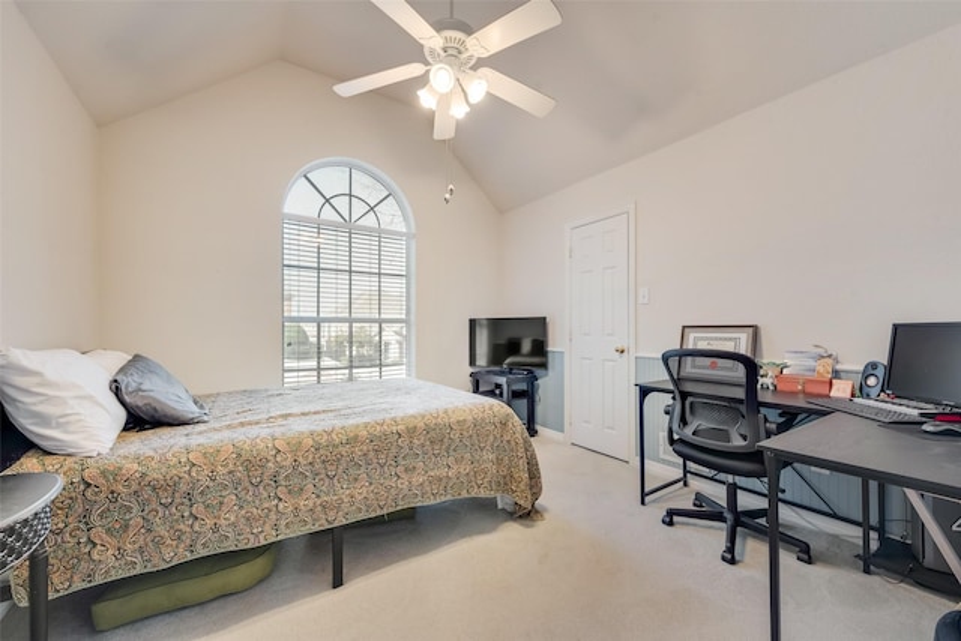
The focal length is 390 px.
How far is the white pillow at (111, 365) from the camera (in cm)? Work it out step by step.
Endpoints: (86, 351), (114, 376)
Physical span ≈ 19.9 cm
Span in the image = √((114 − 86)² + (376 − 351)²) = 38 px
Depth = focal length × physical span / span in the image = 390 × 19.9 / 38 = 204.2 cm
